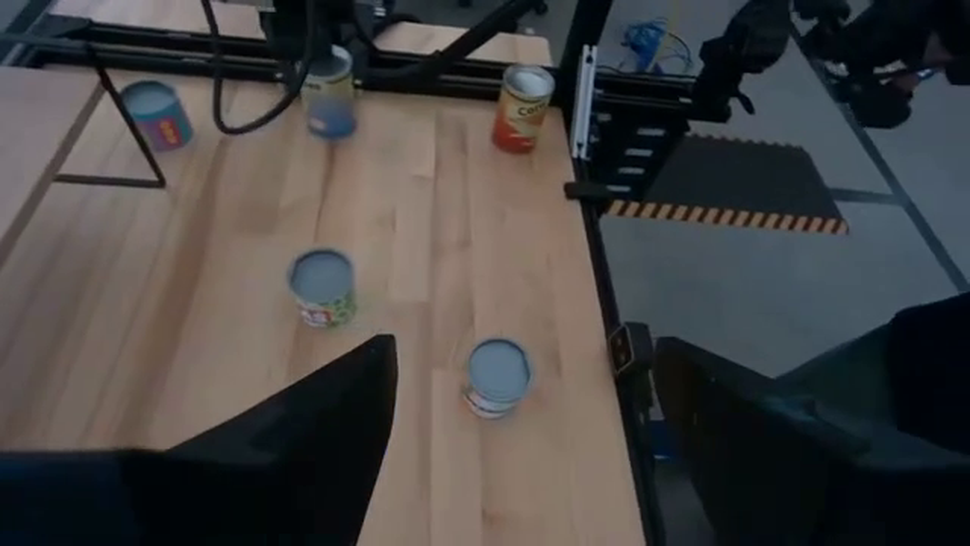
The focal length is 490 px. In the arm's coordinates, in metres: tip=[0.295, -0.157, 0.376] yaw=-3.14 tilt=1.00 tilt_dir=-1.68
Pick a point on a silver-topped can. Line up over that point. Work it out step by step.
Silver-topped can: pixel (500, 366)
Going straight down, the gripper lands: below the picture
Gap right in the picture ≈ 0.057 m
Gap up in the picture ≈ 0.163 m
Picture right, in the arm's axes = (cos(yaw), sin(yaw)) = (cos(-3.14), sin(-3.14)) = (-1.000, -0.002)
Picture up, in the arm's axes = (-sin(yaw), cos(yaw)) = (0.002, -1.000)
Move = gap right * picture right + gap up * picture up = 0.057 * (-1.000, -0.002) + 0.163 * (0.002, -1.000) = (-0.057, -0.163) m
Target = tip + move = (0.295, -0.157) + (-0.057, -0.163) = (0.238, -0.320) m
Distance to move = sqrt((-0.057)^2 + (-0.163)^2) = 0.173 m
Lined up already (within 0.02 m)? 0.173 >= 0.02, so no
